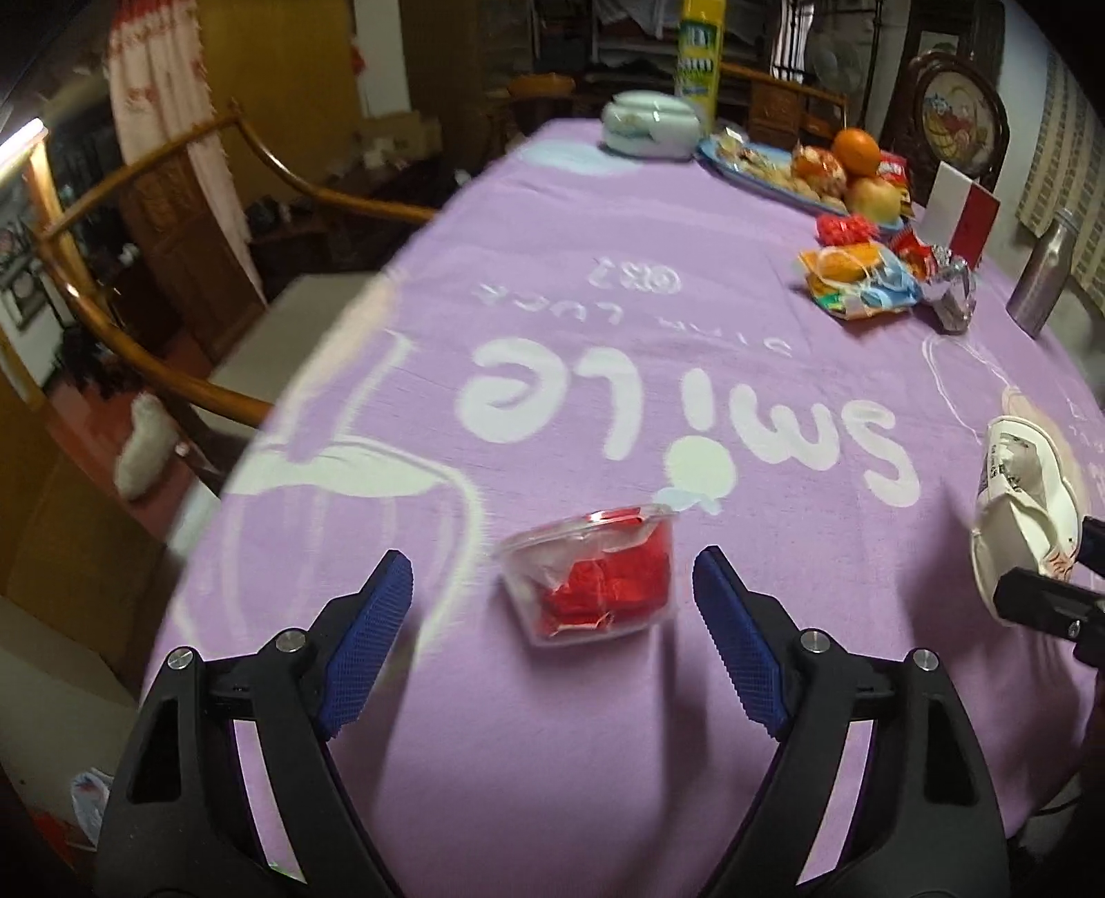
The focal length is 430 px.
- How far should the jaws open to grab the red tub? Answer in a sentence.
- To fit around the red tub, the fingers should spread 4.5 centimetres.
